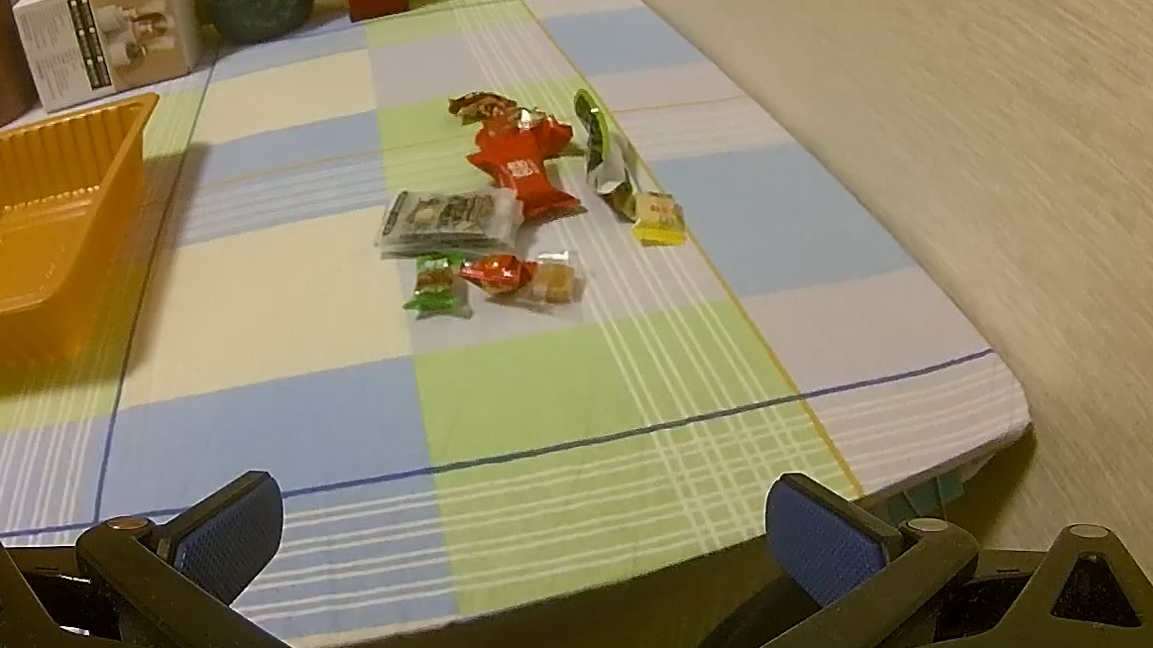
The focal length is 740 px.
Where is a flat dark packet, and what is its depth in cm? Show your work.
Pixel: (448, 221)
Endpoints: (382, 226), (523, 220)
Size in the image = √((523 − 382)² + (226 − 220)²) = 141 px
Real size ≈ 8.5 cm
Depth = focal length × real size / size in the image = 740 × 8.5 / 141 = 44.6 cm
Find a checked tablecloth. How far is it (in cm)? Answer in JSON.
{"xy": [289, 298], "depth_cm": 42.2}
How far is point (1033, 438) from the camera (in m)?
0.32
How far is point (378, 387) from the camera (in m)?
0.36
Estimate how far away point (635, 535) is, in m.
0.29
